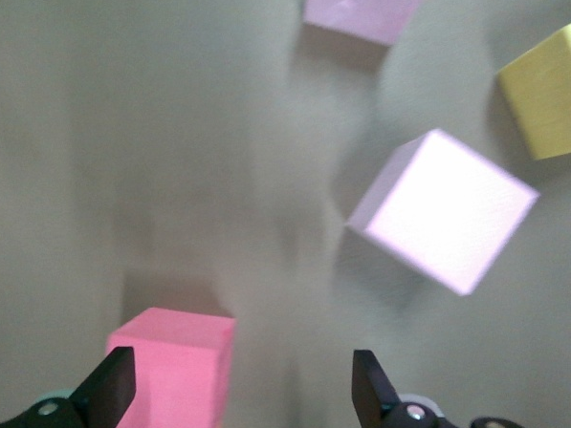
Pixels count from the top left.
### To line up the gripper with the pale pink block at (374, 18), which way, left or right, should the pale pink block at (374, 18) be moved in the camera's view?
1: left
2: right
1

### Where would you grab the yellow block at (536, 81), its right or left side, to pull it out toward the nearest side edge of the image?
1: left
2: right
2

### Starting your eye at the yellow block at (536, 81) in the image and moving it to the pale pink block at (374, 18), does your gaze move left or right?
1: right
2: left
2

